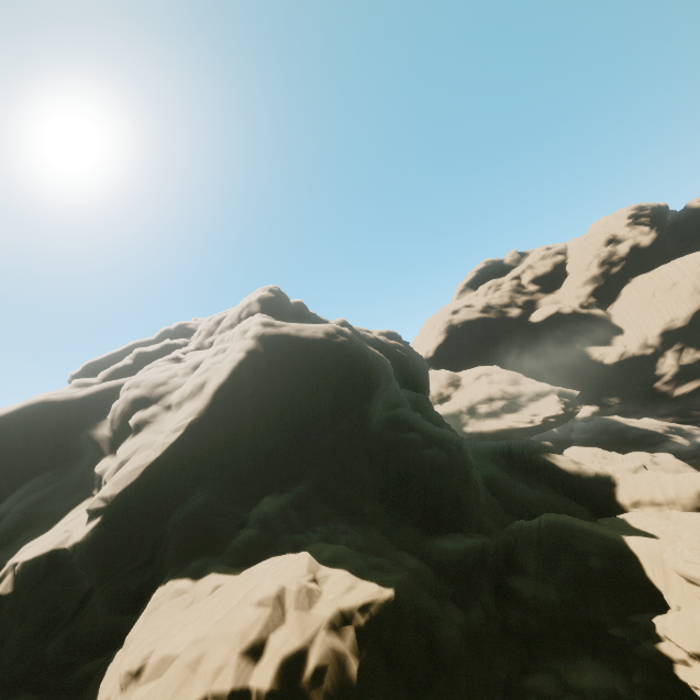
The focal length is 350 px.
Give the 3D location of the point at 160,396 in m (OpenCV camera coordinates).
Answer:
(-13.76, 3.42, 25.53)

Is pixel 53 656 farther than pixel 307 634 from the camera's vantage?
Yes

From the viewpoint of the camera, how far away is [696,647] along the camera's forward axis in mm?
9567

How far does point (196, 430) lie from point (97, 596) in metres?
8.29

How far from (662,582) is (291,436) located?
17.9 m

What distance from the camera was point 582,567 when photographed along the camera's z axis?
15.1 metres

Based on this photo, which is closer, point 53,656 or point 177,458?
point 53,656

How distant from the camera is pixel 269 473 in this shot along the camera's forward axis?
21.4 meters

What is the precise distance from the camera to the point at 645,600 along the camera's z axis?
12.6m

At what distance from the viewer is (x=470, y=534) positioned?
18.5m

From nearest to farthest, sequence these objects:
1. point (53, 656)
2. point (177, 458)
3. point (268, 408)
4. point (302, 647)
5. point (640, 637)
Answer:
point (302, 647) → point (640, 637) → point (53, 656) → point (177, 458) → point (268, 408)

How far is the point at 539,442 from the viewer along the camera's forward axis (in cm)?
3591

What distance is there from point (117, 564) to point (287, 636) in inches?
380

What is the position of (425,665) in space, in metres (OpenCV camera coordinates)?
(2.42, 10.14, 11.27)

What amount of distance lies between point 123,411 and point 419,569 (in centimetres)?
2217

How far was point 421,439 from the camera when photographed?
82.2ft

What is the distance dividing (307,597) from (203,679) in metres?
3.15

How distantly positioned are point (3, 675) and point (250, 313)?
28623mm

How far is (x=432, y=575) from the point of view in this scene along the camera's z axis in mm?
15170

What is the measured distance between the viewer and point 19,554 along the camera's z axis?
16.7 metres

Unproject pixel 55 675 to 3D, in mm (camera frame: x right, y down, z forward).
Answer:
(-11675, 12920, 13892)

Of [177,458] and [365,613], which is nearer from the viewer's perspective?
[365,613]

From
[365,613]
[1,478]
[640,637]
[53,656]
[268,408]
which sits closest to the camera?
[365,613]
